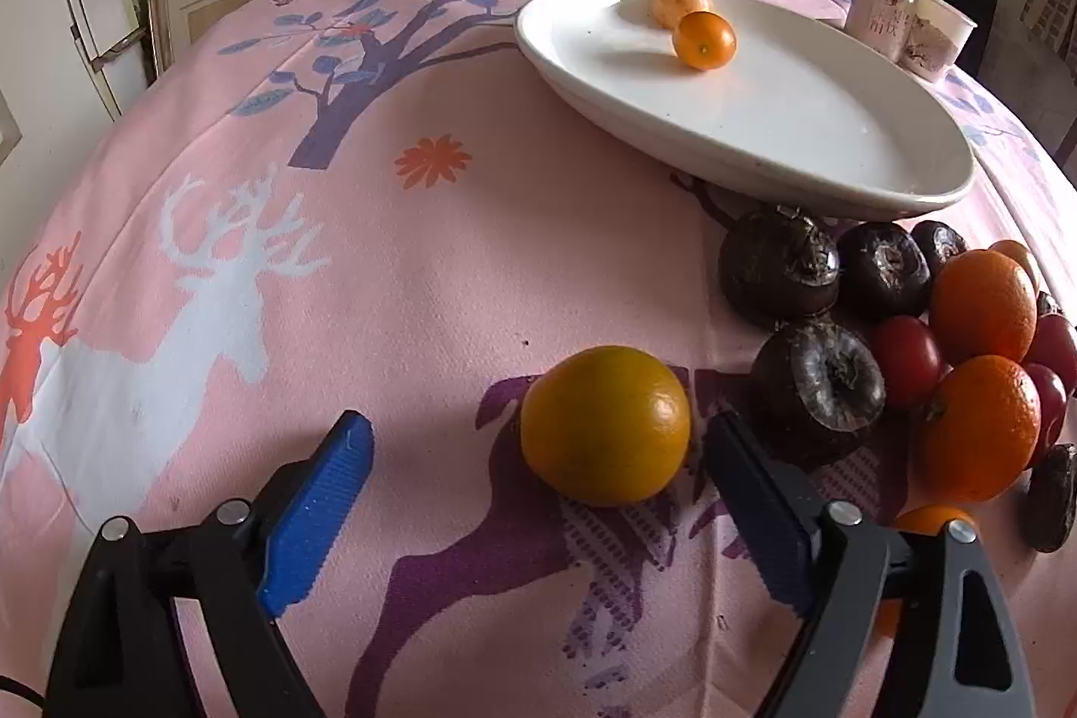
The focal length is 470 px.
The physical width of the smooth yellow-orange citrus at x=605, y=424 comes out to 4 cm.
Along the camera's viewing axis, the dark wrinkled fruit at x=814, y=379 is 10 cm out.
Depth-wise, of the smooth yellow-orange citrus at x=605, y=424 and the white plate at x=806, y=121, the nearer is the smooth yellow-orange citrus.
